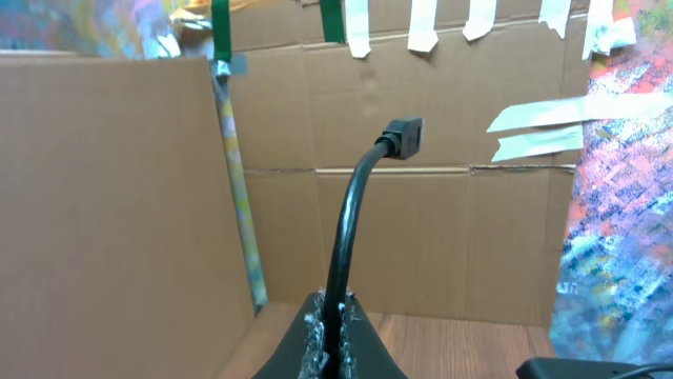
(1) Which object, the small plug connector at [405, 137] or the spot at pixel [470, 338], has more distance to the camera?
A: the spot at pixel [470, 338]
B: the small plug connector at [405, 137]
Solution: A: the spot at pixel [470, 338]
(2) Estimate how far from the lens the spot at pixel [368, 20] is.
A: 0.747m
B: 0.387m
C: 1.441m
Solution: A: 0.747m
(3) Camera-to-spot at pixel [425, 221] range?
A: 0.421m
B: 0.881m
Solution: B: 0.881m
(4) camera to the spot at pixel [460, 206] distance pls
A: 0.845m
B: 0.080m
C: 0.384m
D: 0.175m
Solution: A: 0.845m
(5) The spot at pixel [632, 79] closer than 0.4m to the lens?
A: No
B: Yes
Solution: A: No
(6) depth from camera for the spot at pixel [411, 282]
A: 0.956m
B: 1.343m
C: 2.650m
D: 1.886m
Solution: A: 0.956m
